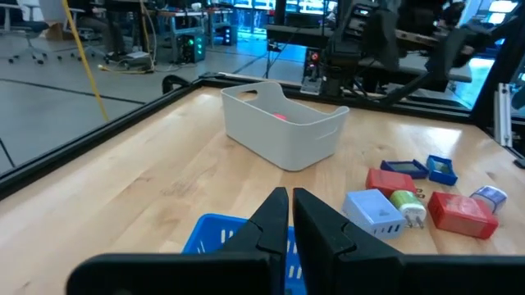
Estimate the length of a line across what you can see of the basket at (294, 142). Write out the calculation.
Real size: about 20.6 cm
Edges: (223, 106), (336, 145)
Apparent size = sqrt((336 - 223)^2 + (145 - 106)^2) = 120 px
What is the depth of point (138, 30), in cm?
453.9
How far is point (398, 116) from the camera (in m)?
0.692
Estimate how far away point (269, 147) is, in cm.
42.0
